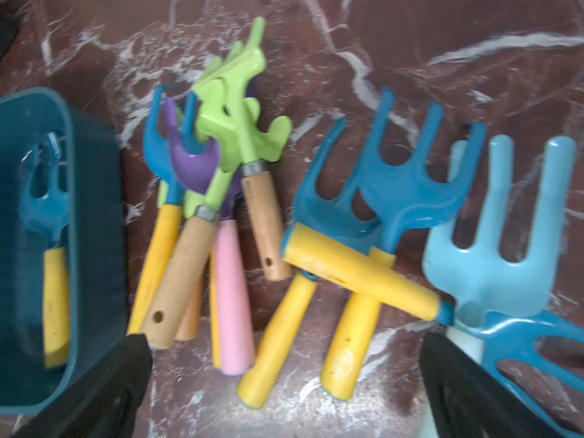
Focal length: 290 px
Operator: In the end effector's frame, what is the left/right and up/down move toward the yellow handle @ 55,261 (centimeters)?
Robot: Left by 22.2 centimeters / down by 10.0 centimeters.
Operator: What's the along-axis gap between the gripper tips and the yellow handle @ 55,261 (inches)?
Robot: Roughly 6.0 inches.
